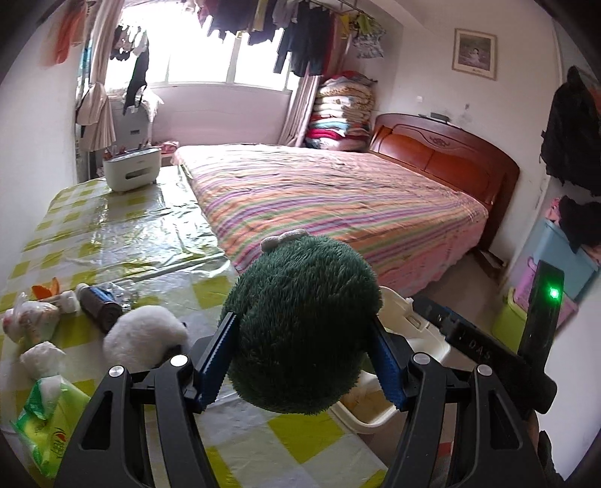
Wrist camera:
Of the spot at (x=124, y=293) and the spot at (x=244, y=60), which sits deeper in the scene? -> spot at (x=244, y=60)
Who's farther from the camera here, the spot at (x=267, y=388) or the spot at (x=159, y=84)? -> spot at (x=159, y=84)
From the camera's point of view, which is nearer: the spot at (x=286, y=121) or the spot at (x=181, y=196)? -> spot at (x=181, y=196)
